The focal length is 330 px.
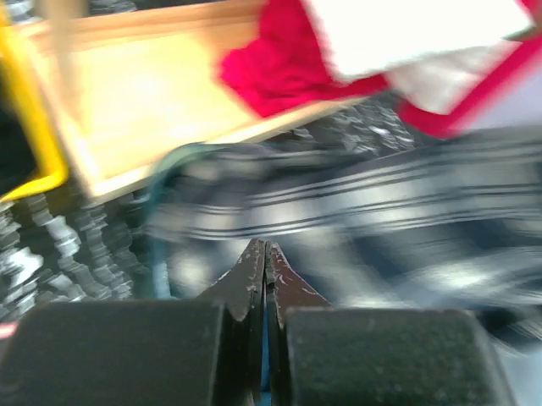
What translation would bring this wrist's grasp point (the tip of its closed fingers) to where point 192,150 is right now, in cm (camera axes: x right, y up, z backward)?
(-10.2, 9.2, -28.1)

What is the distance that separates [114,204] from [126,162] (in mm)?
62

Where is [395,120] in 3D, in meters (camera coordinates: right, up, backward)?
(0.286, 0.198, -0.759)

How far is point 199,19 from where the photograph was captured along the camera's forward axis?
55.3 centimetres

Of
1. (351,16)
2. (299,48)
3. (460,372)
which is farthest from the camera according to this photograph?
(299,48)

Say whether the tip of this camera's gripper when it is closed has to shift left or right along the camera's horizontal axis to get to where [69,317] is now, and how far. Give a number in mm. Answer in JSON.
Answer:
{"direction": "left", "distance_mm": 18}

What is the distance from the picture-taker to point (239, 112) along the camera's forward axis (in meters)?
0.57

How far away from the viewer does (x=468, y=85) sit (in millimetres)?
415

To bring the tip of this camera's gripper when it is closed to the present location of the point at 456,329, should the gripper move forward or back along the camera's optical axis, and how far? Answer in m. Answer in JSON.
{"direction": "back", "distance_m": 0.117}

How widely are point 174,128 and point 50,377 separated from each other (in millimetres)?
519

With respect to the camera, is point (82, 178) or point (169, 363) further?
point (82, 178)

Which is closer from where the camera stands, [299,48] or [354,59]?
[354,59]

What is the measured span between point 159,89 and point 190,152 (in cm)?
15.8

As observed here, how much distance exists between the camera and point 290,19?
57.6 cm

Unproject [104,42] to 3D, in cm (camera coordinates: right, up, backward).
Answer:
(-24.9, 24.3, -48.5)

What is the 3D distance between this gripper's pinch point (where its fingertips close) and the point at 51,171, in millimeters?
349

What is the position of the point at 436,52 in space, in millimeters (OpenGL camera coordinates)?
(187, 176, -372)

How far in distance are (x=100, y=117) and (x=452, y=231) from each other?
1.519 ft

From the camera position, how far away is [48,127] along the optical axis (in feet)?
1.26

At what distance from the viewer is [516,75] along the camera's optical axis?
39.2 cm

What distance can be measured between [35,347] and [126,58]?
1.849ft

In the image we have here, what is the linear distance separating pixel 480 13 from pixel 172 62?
1.398 ft

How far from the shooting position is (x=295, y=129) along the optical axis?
0.62 metres

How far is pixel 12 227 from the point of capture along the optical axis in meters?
0.40

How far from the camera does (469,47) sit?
0.36 meters

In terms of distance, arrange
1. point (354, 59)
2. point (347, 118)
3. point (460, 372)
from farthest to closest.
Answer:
point (347, 118) → point (354, 59) → point (460, 372)

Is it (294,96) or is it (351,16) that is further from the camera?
(294,96)
